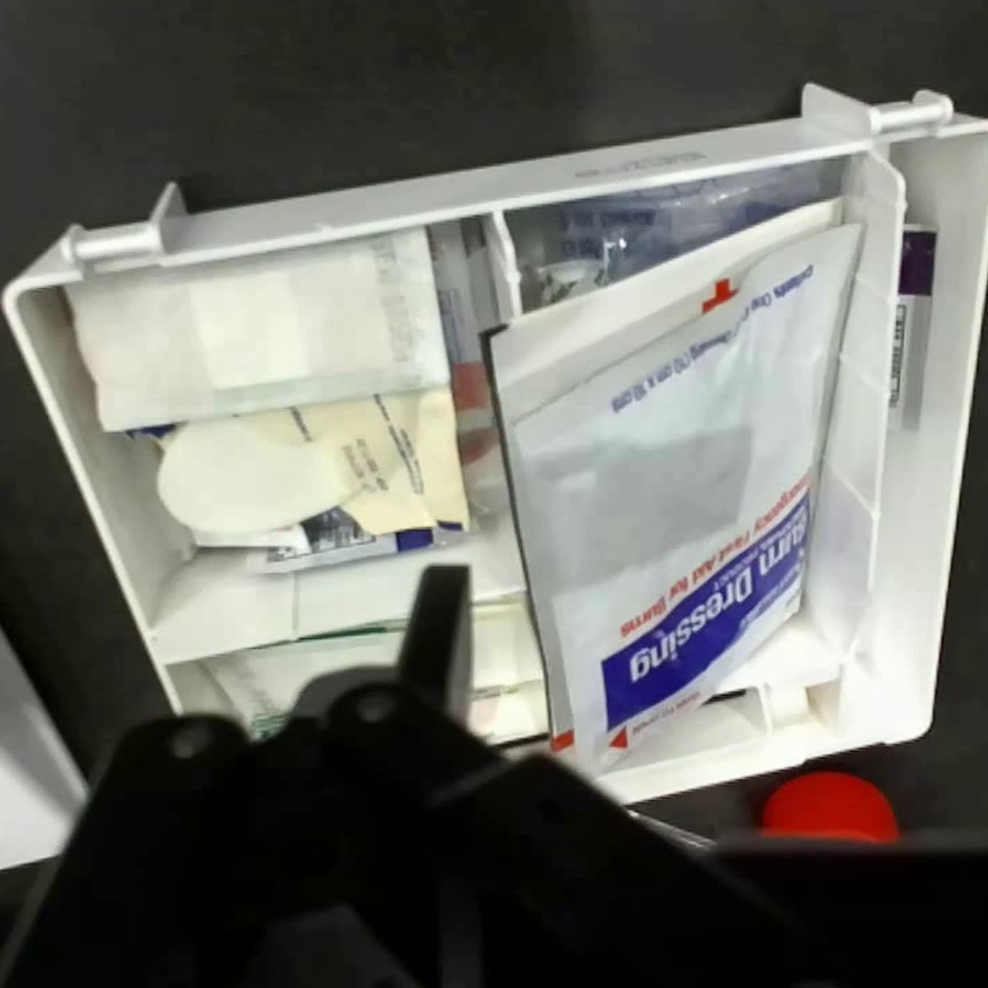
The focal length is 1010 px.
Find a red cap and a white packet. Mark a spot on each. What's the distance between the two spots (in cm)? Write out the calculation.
Red cap: pixel (830, 807), depth: about 39.2 cm
White packet: pixel (662, 452), depth: about 24.8 cm
Gap in the image plane: about 15.4 cm
Depth gap = 39.2 - 24.8 = 14.4 cm
Distance = sqrt(gap in the image plane^2 + depth gap^2) = sqrt(15.4^2 + 14.4^2) = 21.1 cm
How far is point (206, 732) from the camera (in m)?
0.104
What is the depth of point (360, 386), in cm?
24.0
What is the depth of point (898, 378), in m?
0.291
